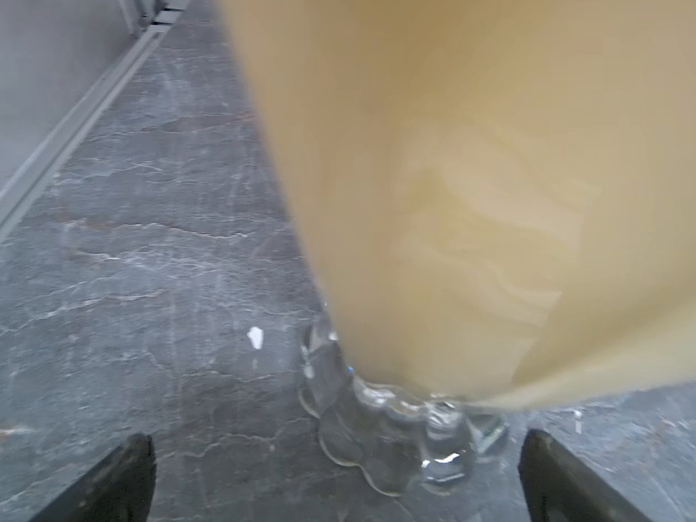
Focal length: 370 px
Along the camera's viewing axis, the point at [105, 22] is 340 mm out.
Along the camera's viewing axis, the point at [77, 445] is 144 mm out.
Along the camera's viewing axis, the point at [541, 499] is 90 mm out.
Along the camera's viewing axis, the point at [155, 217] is 209 mm out.
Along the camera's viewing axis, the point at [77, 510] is 70 mm out.
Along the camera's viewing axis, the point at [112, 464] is 81 mm out.
